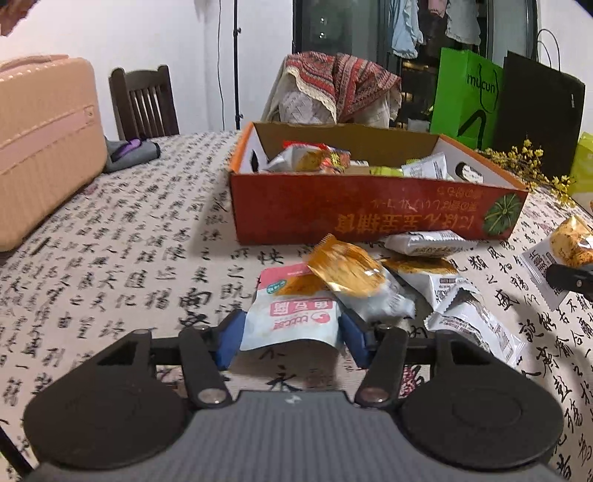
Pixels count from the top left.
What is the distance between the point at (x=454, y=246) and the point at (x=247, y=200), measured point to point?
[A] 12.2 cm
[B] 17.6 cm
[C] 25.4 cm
B
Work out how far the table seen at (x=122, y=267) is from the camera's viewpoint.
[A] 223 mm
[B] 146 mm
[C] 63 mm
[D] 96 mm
A
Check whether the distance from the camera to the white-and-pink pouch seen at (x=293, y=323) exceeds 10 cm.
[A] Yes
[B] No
A
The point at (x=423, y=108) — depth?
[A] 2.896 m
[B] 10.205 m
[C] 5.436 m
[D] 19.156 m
A
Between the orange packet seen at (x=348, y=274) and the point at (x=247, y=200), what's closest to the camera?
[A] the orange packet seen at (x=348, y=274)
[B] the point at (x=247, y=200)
A
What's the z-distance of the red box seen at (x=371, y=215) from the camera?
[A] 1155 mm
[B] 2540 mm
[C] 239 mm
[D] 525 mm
C
